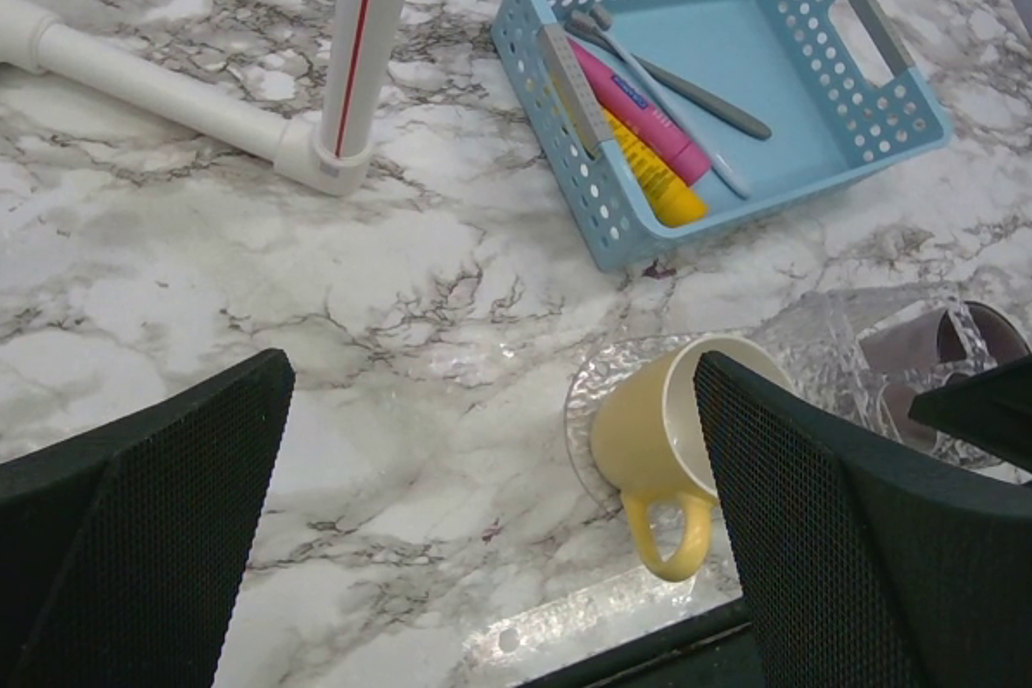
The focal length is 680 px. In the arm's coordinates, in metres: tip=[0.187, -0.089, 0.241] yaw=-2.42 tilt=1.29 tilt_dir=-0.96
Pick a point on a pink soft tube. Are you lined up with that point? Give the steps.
Pink soft tube: at (630, 108)
Spot straight below the gripper: (359, 479)
Error right in the image ~ 0.156 m
Error up in the image ~ 0.247 m
Image right, in the arm's axes = (cos(yaw), sin(yaw)) = (cos(-2.42), sin(-2.42)) = (-0.751, -0.661)
Image up, in the arm's axes = (-sin(yaw), cos(yaw)) = (0.661, -0.751)
Move = error right * image right + error up * image up = 0.156 * (-0.751, -0.661) + 0.247 * (0.661, -0.751) = (0.046, -0.289) m
New position = tip + move = (0.187, -0.089) + (0.046, -0.289) = (0.233, -0.378) m
Distance to move = sqrt(0.046**2 + (-0.289)**2) = 0.293 m
Lined up (within 0.02 m)? 0.293 >= 0.02, so no
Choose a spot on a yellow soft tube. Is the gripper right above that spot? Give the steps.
Yellow soft tube: at (676, 204)
Spot straight below the gripper: (359, 479)
Error right in the image ~ 0.187 m
Error up in the image ~ 0.179 m
Image right, in the arm's axes = (cos(yaw), sin(yaw)) = (cos(-2.42), sin(-2.42)) = (-0.751, -0.661)
Image up, in the arm's axes = (-sin(yaw), cos(yaw)) = (0.661, -0.751)
Move = error right * image right + error up * image up = 0.187 * (-0.751, -0.661) + 0.179 * (0.661, -0.751) = (-0.022, -0.258) m
New position = tip + move = (0.187, -0.089) + (-0.022, -0.258) = (0.165, -0.347) m
Distance to move = sqrt((-0.022)**2 + (-0.258)**2) = 0.259 m
Lined up (within 0.02 m)? 0.259 >= 0.02, so no
